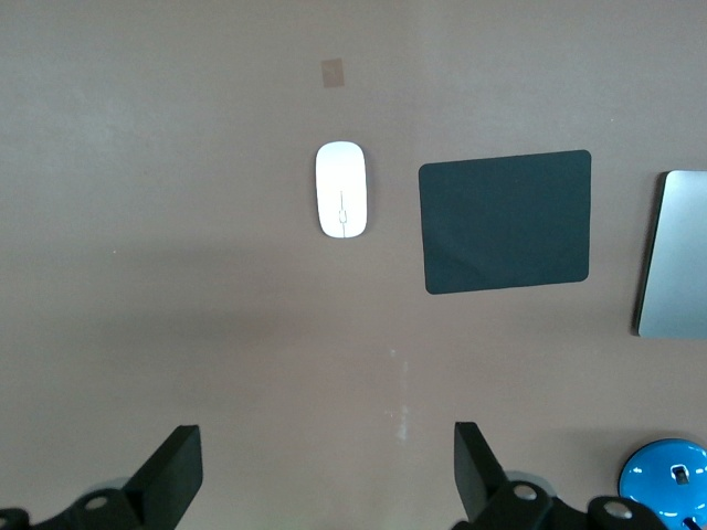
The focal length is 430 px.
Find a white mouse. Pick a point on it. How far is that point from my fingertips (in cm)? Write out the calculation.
Where the fingertips would meet: at (330, 431), depth ~ 16.4 cm
White mouse: at (343, 198), depth ~ 51.5 cm
Ahead = object depth - fingertip depth = 51.5 - 16.4 = 35.1 cm
Right of the fingertips ~ -0.6 cm
Down from the fingertips ~ -14.8 cm
Total distance = sqrt(ahead**2 + right**2 + down**2) = sqrt(35.1**2 + (-0.6)**2 + (-14.8)**2) = 38.1 cm
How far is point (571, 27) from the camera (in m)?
0.48
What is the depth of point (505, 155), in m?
0.51
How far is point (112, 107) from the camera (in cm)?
50.1
